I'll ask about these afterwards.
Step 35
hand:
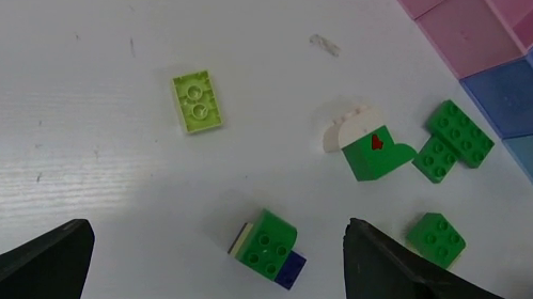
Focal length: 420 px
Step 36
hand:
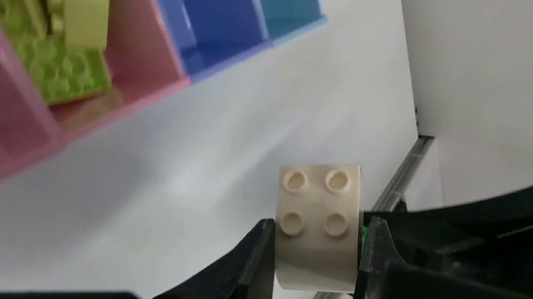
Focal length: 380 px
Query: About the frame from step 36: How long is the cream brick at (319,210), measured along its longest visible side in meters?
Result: It measures roughly 0.05 metres.
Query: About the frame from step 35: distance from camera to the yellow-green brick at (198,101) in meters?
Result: The yellow-green brick at (198,101) sits about 0.35 metres away.
